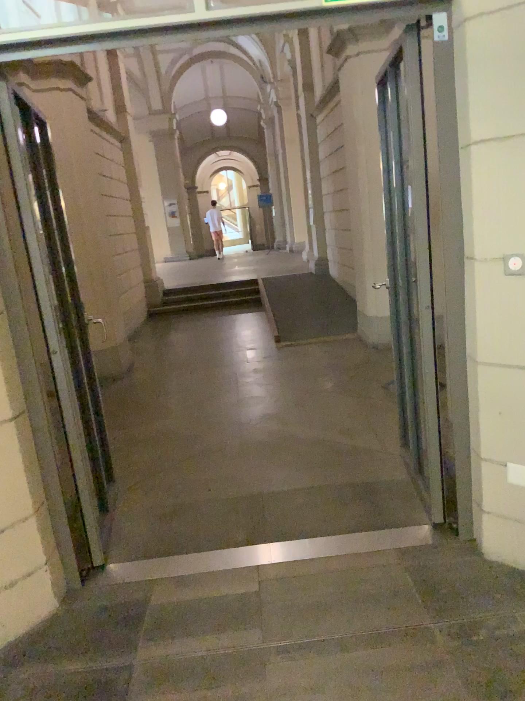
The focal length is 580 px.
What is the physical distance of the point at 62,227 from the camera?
2.89 m

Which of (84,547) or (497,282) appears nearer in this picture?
(497,282)

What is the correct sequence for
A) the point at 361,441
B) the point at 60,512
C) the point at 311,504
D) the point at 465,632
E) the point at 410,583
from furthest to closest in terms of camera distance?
the point at 361,441
the point at 311,504
the point at 60,512
the point at 410,583
the point at 465,632

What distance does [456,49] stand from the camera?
204 centimetres

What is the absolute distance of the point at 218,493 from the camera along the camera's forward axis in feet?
10.6

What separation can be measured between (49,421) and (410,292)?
1661 mm

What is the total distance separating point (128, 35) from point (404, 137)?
3.81 feet

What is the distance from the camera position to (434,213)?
2.28m

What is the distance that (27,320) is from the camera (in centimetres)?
232

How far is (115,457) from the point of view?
3881mm

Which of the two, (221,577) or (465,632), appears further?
(221,577)

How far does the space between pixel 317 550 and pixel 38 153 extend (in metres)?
2.12

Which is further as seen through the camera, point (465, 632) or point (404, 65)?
point (404, 65)

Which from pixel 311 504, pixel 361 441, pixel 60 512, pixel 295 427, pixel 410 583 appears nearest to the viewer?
pixel 410 583

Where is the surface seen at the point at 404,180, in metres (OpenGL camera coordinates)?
(0.61, 0.73, -2.53)

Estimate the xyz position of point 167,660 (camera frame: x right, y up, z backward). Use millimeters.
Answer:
(-338, -1088, -2037)

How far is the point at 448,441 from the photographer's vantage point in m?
2.51

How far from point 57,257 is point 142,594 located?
1516 millimetres

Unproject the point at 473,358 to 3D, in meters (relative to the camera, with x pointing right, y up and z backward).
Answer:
(0.80, -0.04, -2.24)

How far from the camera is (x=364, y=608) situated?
219cm

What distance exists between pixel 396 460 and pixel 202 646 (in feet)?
5.57

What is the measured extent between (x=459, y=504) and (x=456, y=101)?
1.63 m

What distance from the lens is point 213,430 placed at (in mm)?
4227
